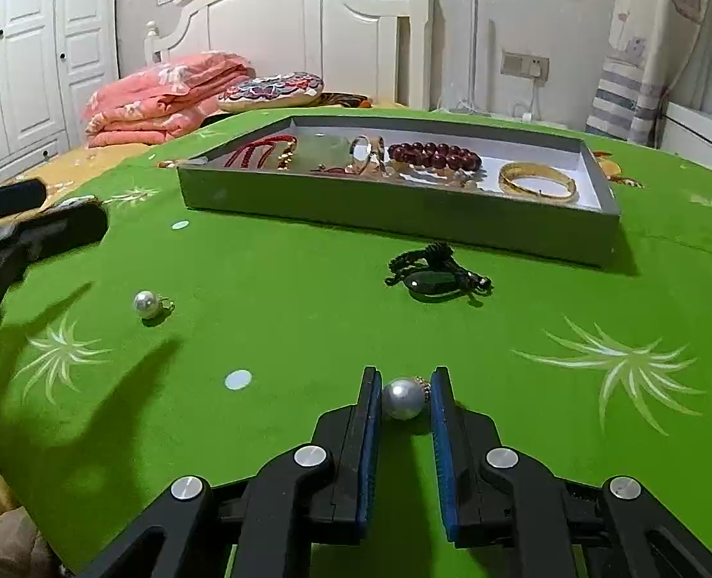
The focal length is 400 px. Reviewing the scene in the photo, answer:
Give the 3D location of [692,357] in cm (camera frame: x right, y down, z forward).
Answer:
(14.4, 3.1, 12.5)

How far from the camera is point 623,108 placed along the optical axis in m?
0.83

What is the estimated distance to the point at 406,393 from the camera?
11.8 cm

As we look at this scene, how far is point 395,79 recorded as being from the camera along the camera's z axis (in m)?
1.36

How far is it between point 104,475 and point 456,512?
0.390 ft

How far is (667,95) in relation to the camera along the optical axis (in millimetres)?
638

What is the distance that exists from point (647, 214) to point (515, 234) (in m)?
0.14

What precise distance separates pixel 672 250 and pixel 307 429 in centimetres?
23.9

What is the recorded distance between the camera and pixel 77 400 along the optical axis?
13.5cm

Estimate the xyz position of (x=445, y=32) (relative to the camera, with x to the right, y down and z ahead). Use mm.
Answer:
(300, -938, 1214)

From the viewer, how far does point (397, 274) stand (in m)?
0.19

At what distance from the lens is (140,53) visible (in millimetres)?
1801

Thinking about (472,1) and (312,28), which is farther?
(312,28)

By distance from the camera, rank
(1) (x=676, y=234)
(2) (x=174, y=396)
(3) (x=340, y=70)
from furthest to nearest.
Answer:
(3) (x=340, y=70) > (1) (x=676, y=234) > (2) (x=174, y=396)

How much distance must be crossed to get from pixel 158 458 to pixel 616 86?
48.63 inches

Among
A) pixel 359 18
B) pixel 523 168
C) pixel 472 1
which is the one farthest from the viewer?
pixel 359 18

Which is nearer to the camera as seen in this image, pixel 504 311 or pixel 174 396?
pixel 174 396

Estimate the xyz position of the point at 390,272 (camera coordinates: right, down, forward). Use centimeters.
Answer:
(1.7, -0.8, 19.5)

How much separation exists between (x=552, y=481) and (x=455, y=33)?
1.52m

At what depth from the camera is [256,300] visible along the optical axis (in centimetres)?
18.3

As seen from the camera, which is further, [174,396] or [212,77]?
[212,77]

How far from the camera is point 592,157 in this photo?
250 millimetres

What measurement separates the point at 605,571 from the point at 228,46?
2005 millimetres
